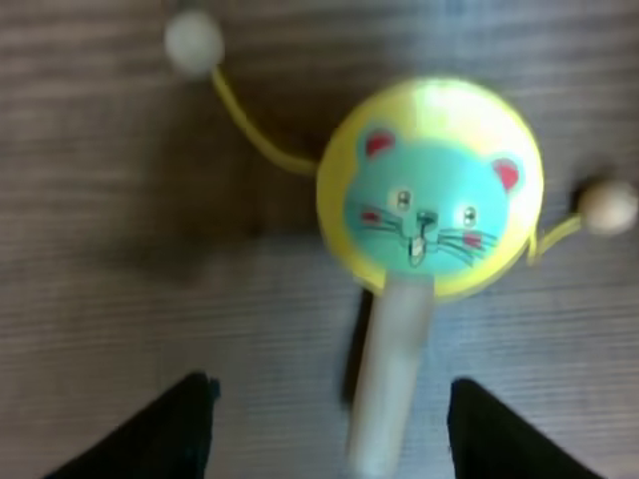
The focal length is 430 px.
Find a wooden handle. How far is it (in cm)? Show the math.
Pixel: (401, 317)
Endpoints: (359, 371), (414, 383)
Apparent span = sqrt((414 - 359)^2 + (383 - 371)^2) = 56 px
Physical span ≈ 1.4 cm
Distance = focal length * physical span / apparent span = 430 * 1.4 / 56 = 10.8 cm
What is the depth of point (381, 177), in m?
0.096
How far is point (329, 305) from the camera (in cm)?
11.9
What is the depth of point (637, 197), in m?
0.098
